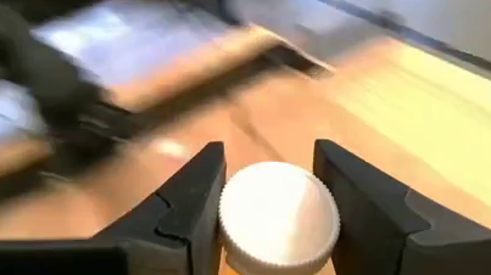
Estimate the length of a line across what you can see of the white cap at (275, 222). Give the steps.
Actual size ~ 2.5 cm
Edges: (221, 233), (336, 211)
Size in the image = sqrt((336 - 221)**2 + (233 - 211)**2) = 117 px
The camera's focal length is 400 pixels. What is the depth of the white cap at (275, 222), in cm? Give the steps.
Distance from the camera = focal length * actual size / size in the image = 400 * 2.5 / 117 = 8.5 cm
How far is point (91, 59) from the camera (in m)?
2.811
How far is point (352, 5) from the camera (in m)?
2.615
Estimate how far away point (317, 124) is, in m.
0.351
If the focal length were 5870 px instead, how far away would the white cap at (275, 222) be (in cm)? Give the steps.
Distance from the camera = focal length * actual size / size in the image = 5870 * 2.5 / 117 = 125.4 cm
